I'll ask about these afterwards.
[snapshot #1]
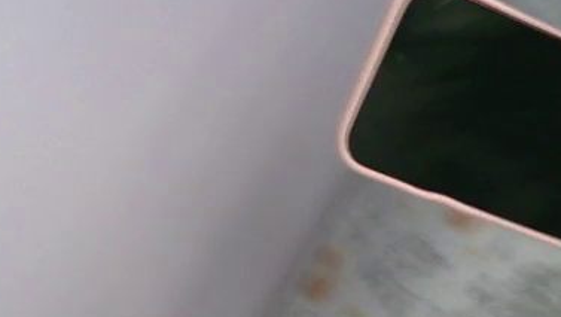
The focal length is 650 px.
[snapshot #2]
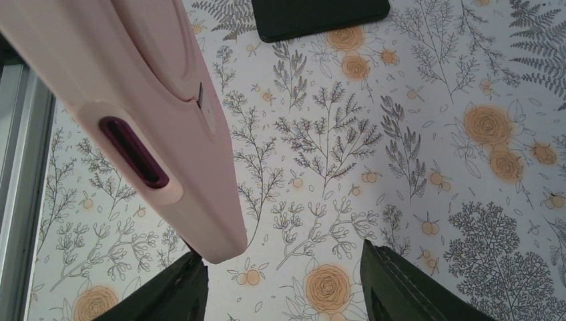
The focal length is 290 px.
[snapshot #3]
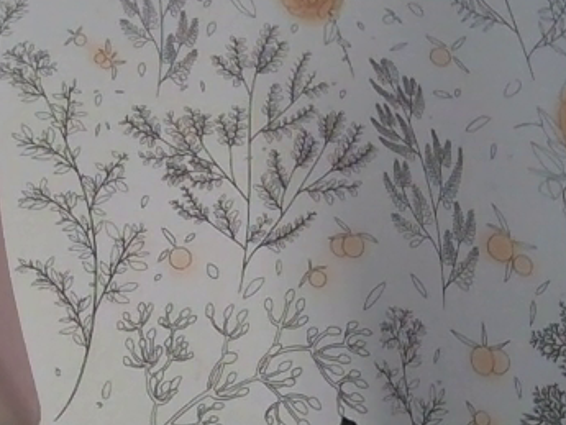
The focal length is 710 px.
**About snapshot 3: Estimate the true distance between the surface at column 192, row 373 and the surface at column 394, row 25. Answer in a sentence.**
The straight-line distance between the surface at column 192, row 373 and the surface at column 394, row 25 is 0.180 m.

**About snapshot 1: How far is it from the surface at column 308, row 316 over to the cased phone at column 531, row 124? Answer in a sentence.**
The distance from the surface at column 308, row 316 to the cased phone at column 531, row 124 is 0.543 m.

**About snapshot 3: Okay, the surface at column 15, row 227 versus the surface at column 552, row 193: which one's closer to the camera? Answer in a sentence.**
Comparing how far the surface at column 15, row 227 and the surface at column 552, row 193 are from the camera, the nearer is the surface at column 15, row 227.

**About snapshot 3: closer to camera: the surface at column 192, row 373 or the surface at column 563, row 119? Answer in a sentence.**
Looking at the surface at column 192, row 373 and the surface at column 563, row 119, what sits nearer the lens is the surface at column 192, row 373.

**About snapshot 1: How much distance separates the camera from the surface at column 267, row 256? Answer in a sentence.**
Seen from the camera, the surface at column 267, row 256 lies at a depth of 0.716 m.

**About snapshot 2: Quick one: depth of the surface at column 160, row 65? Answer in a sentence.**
The distance from the camera to the surface at column 160, row 65 comes out to 0.063 m.

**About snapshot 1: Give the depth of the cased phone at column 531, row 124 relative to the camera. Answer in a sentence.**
The cased phone at column 531, row 124 lies at roughly 0.262 m from the camera.

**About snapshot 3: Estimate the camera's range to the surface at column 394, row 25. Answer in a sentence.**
The surface at column 394, row 25 is at a depth of 0.332 m.

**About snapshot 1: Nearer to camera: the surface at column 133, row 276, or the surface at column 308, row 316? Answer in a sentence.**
Of the surface at column 133, row 276 and the surface at column 308, row 316, the lower depth value goes to the surface at column 133, row 276.

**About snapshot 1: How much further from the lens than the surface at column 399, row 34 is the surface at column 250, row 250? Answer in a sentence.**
The surface at column 250, row 250 is farther from the camera than the surface at column 399, row 34 by 0.453 m.

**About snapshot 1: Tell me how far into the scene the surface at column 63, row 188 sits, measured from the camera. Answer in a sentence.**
The z-distance from the camera to the surface at column 63, row 188 is 0.552 m.

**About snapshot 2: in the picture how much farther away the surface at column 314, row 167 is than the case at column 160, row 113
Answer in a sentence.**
The front-to-back separation from the case at column 160, row 113 back to the surface at column 314, row 167 is 0.215 m.

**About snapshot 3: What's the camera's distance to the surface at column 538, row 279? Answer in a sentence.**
The distance between the lens and the surface at column 538, row 279 is 0.303 m.

